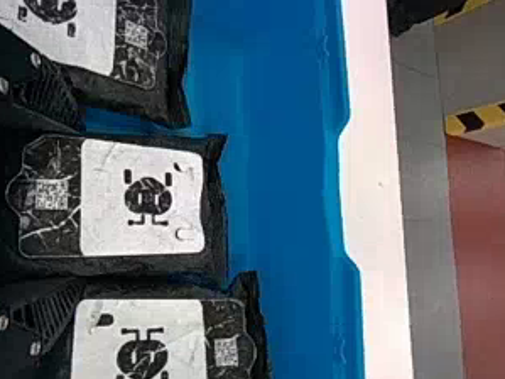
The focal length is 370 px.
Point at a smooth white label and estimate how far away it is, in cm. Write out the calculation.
Pixel: (139, 337)
Edge pixels: (73, 352), (205, 352)
Apparent size = 205 - 73 = 132 px
Real size ~ 6.8 cm
Depth = focal length * real size / apparent size = 370 * 6.8 / 132 = 19.1 cm
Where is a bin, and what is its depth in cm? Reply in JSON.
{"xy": [267, 87], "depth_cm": 25.4}
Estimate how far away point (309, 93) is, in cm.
22.9
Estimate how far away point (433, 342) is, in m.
1.750
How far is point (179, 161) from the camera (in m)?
0.212
